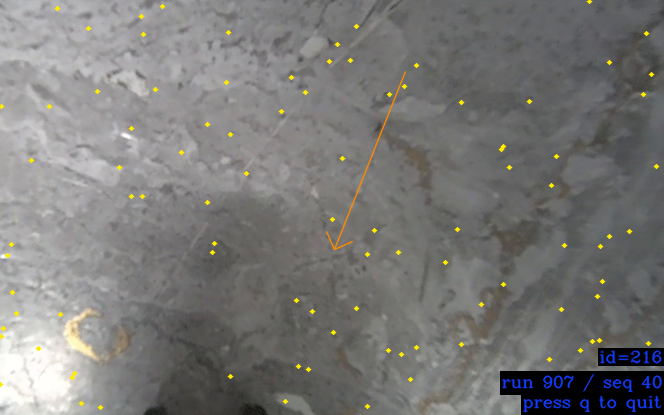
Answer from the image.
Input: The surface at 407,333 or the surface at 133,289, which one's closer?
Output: The surface at 133,289
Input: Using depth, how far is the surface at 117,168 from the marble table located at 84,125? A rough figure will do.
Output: 11 millimetres
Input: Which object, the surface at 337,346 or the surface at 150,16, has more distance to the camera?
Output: The surface at 337,346
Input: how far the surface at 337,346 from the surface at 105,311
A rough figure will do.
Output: 54 millimetres
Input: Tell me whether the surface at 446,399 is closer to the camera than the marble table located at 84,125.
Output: No
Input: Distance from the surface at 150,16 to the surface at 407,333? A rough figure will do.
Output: 89 millimetres
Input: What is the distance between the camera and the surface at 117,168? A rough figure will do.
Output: 81 millimetres
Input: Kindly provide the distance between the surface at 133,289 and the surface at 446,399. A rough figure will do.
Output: 78 millimetres
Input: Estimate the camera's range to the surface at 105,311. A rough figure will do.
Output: 83 millimetres
